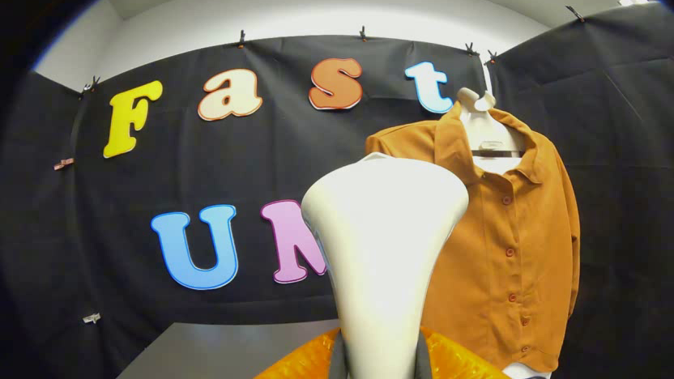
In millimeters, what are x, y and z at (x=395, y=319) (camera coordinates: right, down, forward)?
(24, 66, 102)

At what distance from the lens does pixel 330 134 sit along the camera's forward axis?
0.97 meters

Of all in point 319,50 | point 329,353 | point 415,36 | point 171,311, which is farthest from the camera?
point 415,36

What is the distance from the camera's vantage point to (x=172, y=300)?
79.1 centimetres

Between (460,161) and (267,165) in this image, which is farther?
(267,165)

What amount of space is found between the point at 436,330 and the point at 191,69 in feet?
4.11

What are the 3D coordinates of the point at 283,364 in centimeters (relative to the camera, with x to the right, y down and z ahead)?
(-2.7, 8.3, 8.8)

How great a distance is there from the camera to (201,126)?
2.856 feet

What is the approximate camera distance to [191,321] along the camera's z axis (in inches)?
31.37

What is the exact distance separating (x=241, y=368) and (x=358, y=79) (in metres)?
1.12

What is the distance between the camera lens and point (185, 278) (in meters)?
0.81

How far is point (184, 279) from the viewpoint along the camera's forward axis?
814mm

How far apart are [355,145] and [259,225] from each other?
479mm

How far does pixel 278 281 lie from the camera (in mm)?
883

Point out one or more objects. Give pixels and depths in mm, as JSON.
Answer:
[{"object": "white mannequin torso", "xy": [493, 139], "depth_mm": 412}, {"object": "orange-brown button-front shirt", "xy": [514, 236], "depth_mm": 377}, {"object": "white garment steamer", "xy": [384, 269], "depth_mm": 113}]

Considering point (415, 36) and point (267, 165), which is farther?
point (415, 36)

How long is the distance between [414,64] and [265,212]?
3.180ft

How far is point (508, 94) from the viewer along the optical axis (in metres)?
1.05
